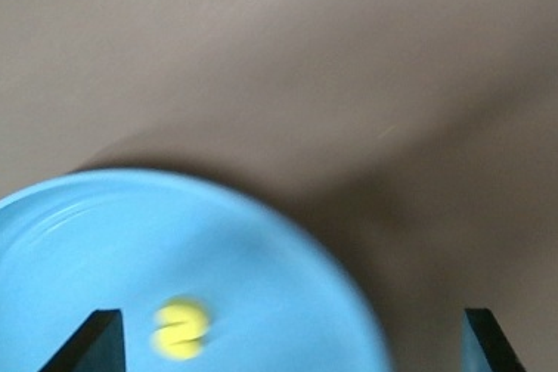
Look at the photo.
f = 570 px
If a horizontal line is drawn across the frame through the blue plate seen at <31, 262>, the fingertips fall below it.
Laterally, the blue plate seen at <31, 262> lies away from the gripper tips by 11.6 cm left.
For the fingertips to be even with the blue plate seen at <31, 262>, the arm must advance 7.5 cm.
